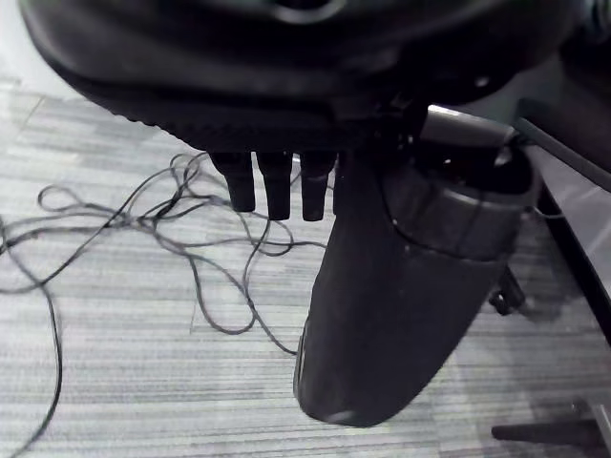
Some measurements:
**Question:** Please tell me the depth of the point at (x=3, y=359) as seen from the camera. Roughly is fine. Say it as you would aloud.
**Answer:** forty-seven centimetres

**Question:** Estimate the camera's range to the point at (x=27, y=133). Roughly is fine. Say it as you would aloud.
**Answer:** seventy-two centimetres

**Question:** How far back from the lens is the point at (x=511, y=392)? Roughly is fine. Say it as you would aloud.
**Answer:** sixty-four centimetres

